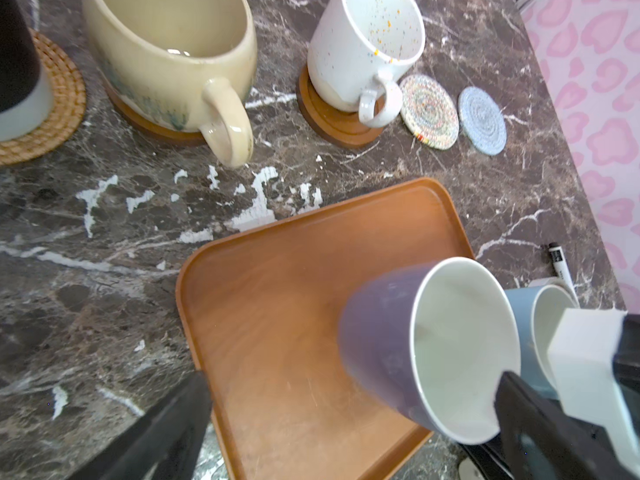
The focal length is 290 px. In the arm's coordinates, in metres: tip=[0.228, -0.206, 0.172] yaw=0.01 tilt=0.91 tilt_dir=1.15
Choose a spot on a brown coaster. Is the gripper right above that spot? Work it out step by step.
Brown coaster: at (336, 126)
Going straight down, the gripper lands at: (249, 356)
Gap right in the image ≈ 0.067 m
Gap up in the image ≈ 0.212 m
Image right, in the arm's axes = (cos(yaw), sin(yaw)) = (cos(0.01), sin(0.01)) = (1.000, 0.010)
Image up, in the arm's axes = (-sin(yaw), cos(yaw)) = (-0.010, 1.000)
Move = gap right · image right + gap up · image up = 0.067 · (1.000, 0.010) + 0.212 · (-0.010, 1.000) = (0.065, 0.213) m
Target = tip + move = (0.228, -0.206) + (0.065, 0.213) = (0.293, 0.007) m
Length of the move = √(0.065² + 0.213²) = 0.223 m
Lined up (within 0.02 m)? 0.223 ≥ 0.02, so no
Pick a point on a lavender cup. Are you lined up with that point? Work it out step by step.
Lavender cup: at (429, 347)
Going straight down, the gripper lands at: (249, 356)
Gap right in the image ≈ 0.120 m
Gap up in the image ≈ 0.005 m
Image right, in the arm's axes = (cos(yaw), sin(yaw)) = (cos(0.01), sin(0.01)) = (1.000, 0.010)
Image up, in the arm's axes = (-sin(yaw), cos(yaw)) = (-0.010, 1.000)
Move = gap right · image right + gap up · image up = 0.120 · (1.000, 0.010) + 0.005 · (-0.010, 1.000) = (0.120, 0.006) m
Target = tip + move = (0.228, -0.206) + (0.120, 0.006) = (0.348, -0.200) m
Length of the move = √(0.120² + 0.006²) = 0.120 m
Lined up (within 0.02 m)? 0.120 ≥ 0.02, so no
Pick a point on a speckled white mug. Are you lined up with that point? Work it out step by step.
Speckled white mug: at (377, 62)
Going straight down, the gripper lands at: (249, 356)
Gap right in the image ≈ 0.064 m
Gap up in the image ≈ 0.216 m
Image right, in the arm's axes = (cos(yaw), sin(yaw)) = (cos(0.01), sin(0.01)) = (1.000, 0.010)
Image up, in the arm's axes = (-sin(yaw), cos(yaw)) = (-0.010, 1.000)
Move = gap right · image right + gap up · image up = 0.064 · (1.000, 0.010) + 0.216 · (-0.010, 1.000) = (0.062, 0.217) m
Target = tip + move = (0.228, -0.206) + (0.062, 0.217) = (0.290, 0.011) m
Length of the move = √(0.062² + 0.217²) = 0.226 m
Lined up (within 0.02 m)? 0.226 ≥ 0.02, so no
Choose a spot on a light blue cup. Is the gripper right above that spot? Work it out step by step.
Light blue cup: at (551, 302)
Going straight down, the gripper lands at: (249, 356)
Gap right in the image ≈ 0.250 m
Gap up in the image ≈ 0.037 m
Image right, in the arm's axes = (cos(yaw), sin(yaw)) = (cos(0.01), sin(0.01)) = (1.000, 0.010)
Image up, in the arm's axes = (-sin(yaw), cos(yaw)) = (-0.010, 1.000)
Move = gap right · image right + gap up · image up = 0.250 · (1.000, 0.010) + 0.037 · (-0.010, 1.000) = (0.250, 0.040) m
Target = tip + move = (0.228, -0.206) + (0.250, 0.040) = (0.478, -0.166) m
Length of the move = √(0.250² + 0.040²) = 0.253 m
Lined up (within 0.02 m)? 0.253 ≥ 0.02, so no
